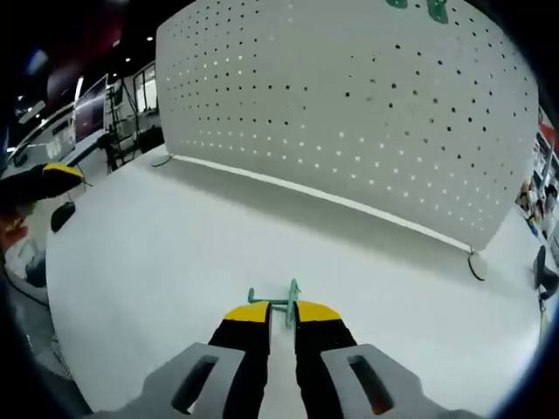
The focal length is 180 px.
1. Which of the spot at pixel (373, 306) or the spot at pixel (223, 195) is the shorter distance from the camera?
It looks like the spot at pixel (373, 306) is nearer.
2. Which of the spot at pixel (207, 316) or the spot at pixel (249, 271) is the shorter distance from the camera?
It looks like the spot at pixel (207, 316) is nearer.
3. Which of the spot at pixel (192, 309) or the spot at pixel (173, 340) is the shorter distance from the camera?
It looks like the spot at pixel (173, 340) is nearer.
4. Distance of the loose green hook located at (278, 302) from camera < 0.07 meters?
No
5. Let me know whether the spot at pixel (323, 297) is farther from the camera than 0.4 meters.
No
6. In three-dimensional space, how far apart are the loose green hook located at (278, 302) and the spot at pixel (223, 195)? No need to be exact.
~0.18 meters
